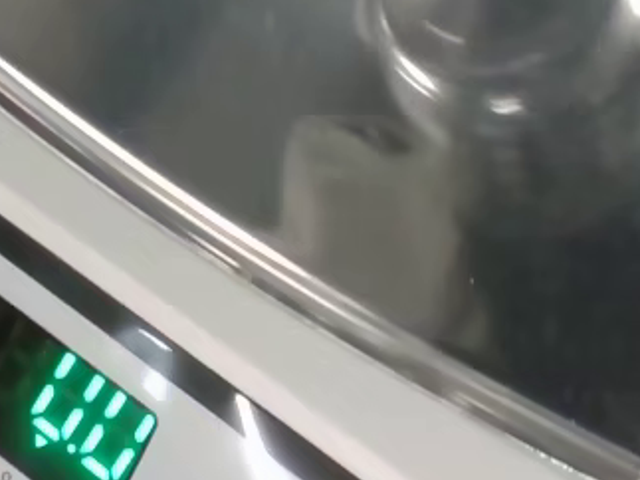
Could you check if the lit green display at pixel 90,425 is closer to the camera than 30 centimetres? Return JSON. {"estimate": true}
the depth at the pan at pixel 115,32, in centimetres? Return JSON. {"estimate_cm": 19}
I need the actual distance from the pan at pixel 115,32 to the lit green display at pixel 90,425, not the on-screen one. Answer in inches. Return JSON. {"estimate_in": 3}
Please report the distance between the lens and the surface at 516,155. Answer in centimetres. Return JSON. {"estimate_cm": 18}
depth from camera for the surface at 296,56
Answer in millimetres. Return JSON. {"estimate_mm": 189}
